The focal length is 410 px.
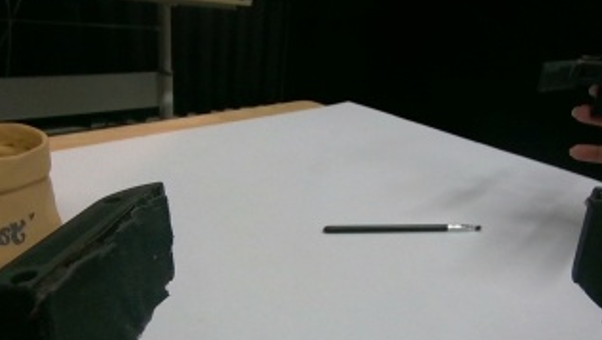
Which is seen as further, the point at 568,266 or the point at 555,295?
the point at 568,266

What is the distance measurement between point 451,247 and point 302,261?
130 millimetres

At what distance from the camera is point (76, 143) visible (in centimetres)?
50.7

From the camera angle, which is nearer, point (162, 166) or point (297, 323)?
point (297, 323)

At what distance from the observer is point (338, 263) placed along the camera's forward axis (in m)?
0.30

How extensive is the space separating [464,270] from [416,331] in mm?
88

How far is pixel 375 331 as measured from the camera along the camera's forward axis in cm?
24.0

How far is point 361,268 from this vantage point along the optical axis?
29.8cm

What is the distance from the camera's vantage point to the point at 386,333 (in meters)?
0.24

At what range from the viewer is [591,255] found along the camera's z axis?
8.1 cm

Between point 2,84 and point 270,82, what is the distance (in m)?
1.61

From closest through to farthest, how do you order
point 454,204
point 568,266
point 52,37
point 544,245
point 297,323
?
point 297,323 < point 568,266 < point 544,245 < point 454,204 < point 52,37

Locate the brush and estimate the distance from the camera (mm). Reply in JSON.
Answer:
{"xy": [401, 230], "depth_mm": 355}

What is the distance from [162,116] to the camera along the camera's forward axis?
1.91 meters

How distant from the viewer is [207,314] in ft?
0.80

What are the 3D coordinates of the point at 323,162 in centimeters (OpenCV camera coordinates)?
(2.8, -0.9, 48.1)

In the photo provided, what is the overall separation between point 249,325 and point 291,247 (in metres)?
0.09

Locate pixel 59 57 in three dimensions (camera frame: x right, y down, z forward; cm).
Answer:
(-97.8, -45.5, 177.7)
